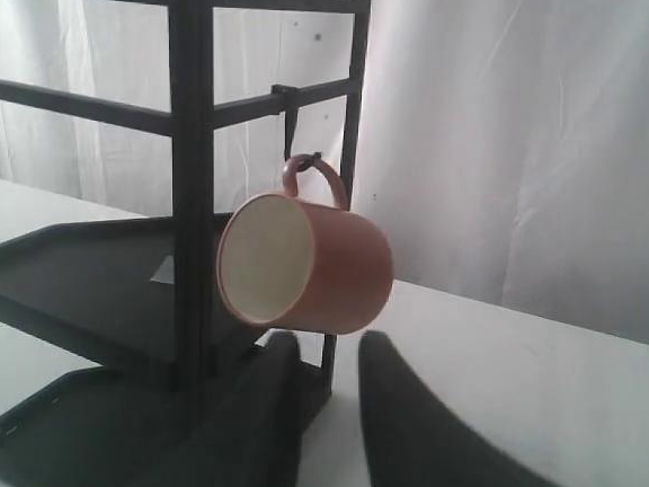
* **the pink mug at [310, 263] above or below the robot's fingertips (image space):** above
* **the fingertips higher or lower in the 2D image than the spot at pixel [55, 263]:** lower
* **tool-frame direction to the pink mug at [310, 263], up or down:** down
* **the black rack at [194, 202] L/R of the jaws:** left
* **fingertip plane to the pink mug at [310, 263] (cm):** 19.2
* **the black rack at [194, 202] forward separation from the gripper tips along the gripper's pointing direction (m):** 0.179
